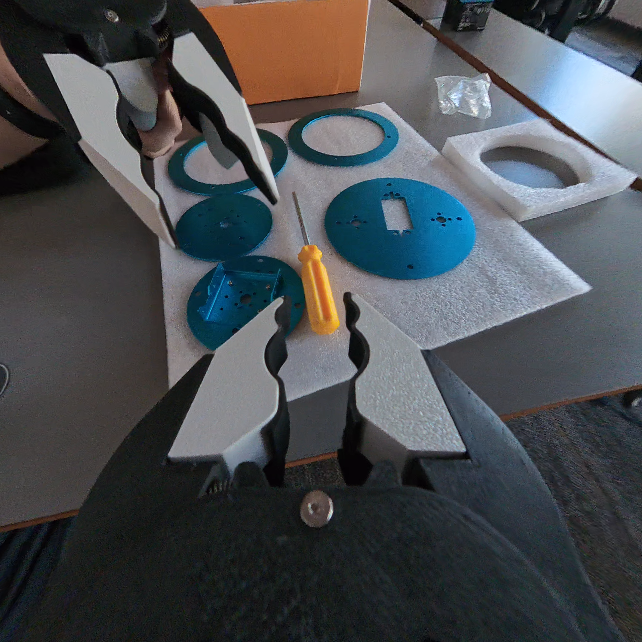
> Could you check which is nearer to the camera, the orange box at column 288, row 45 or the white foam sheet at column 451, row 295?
The nearer one is the white foam sheet.
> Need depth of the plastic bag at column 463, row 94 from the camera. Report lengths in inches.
I'd estimate 12.5 inches.
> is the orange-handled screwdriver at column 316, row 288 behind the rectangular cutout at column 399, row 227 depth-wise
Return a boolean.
False
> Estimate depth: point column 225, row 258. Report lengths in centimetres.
Estimated at 20.4 centimetres.
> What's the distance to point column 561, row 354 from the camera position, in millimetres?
Depth: 164 millimetres.
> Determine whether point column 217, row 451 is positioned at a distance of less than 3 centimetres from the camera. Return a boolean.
False
